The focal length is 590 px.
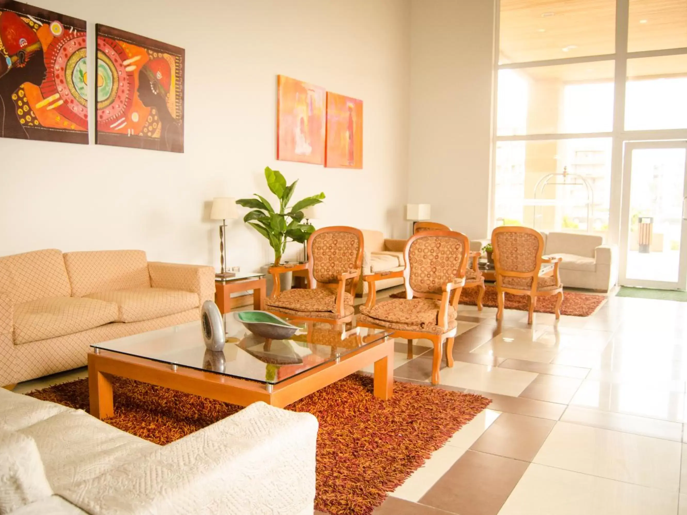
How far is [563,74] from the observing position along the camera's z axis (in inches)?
381

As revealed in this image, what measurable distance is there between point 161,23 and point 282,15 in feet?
6.52

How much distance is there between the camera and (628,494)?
8.44 ft

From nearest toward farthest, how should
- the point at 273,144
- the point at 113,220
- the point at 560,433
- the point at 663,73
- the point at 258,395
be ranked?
the point at 258,395 < the point at 560,433 < the point at 113,220 < the point at 273,144 < the point at 663,73

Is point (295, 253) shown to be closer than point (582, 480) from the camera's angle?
No

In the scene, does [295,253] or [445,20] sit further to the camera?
[445,20]

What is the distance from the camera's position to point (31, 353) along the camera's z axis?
3795 mm

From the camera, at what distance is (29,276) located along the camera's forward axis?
4.36 m

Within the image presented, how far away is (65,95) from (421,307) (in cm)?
332

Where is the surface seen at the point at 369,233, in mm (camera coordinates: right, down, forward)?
(366, -351, 8488)

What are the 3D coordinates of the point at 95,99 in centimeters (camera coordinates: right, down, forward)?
(-212, -136, 501)

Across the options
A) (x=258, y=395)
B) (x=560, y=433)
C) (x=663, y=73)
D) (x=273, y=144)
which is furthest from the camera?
(x=663, y=73)

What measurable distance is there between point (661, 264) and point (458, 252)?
587 centimetres

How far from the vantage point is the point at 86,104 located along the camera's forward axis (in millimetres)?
4927

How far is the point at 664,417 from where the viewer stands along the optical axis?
3550 mm

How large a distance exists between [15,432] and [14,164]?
387 cm

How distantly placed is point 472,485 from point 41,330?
9.36 feet

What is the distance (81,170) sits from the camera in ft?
16.3

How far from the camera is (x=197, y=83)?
6095 millimetres

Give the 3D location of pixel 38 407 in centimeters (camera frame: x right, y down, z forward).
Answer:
(-120, 59, 228)

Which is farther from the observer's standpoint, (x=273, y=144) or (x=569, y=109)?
(x=569, y=109)

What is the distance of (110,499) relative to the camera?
126 centimetres

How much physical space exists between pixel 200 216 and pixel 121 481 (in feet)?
16.6
